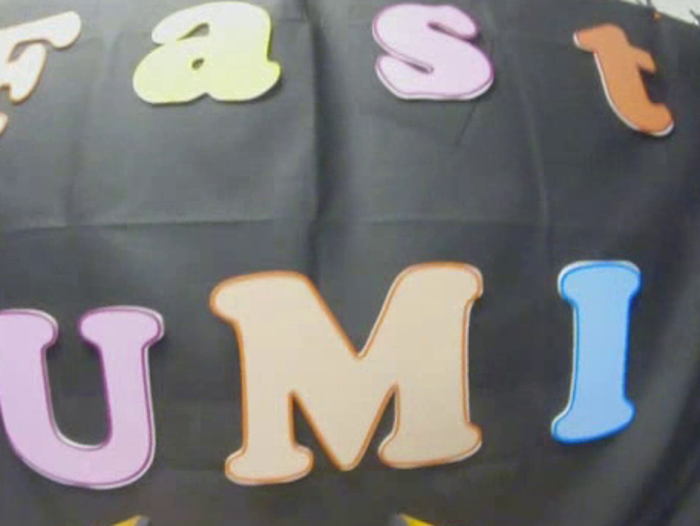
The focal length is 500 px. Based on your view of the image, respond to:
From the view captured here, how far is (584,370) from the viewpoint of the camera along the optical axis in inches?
27.30

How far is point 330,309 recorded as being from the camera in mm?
658

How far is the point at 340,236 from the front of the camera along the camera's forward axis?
2.236 ft

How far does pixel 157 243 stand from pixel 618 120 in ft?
2.652

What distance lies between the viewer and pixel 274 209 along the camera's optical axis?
67.7cm

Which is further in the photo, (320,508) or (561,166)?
(561,166)

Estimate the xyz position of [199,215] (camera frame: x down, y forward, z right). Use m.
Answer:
(-0.078, 0.664, -0.202)

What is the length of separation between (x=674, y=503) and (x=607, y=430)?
28.7 centimetres

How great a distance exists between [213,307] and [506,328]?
16.05 inches

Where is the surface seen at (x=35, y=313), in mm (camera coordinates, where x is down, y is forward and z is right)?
(70, 611, -443)

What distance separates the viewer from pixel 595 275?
28.36 inches

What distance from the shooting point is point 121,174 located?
0.664 meters

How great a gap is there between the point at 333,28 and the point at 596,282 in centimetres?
61.9

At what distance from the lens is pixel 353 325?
0.659 metres

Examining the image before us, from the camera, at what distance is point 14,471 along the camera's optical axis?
0.565 meters

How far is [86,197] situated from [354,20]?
1.767 feet

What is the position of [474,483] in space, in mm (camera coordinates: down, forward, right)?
(356, 646, 190)

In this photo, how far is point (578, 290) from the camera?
71.2 cm

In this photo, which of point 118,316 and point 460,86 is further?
point 460,86

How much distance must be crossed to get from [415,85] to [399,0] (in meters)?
0.214
